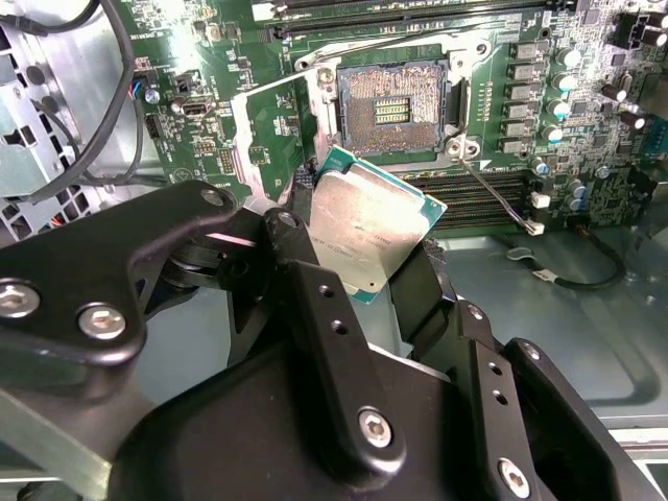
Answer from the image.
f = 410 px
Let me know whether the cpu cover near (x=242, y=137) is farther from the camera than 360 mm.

nope

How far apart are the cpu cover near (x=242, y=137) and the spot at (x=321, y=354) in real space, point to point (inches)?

5.7 in

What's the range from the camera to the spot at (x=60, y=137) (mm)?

254 mm

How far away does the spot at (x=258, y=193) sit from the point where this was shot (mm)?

209 mm

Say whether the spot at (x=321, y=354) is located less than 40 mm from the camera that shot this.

nope

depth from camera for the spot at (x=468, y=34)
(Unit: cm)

21.0 cm

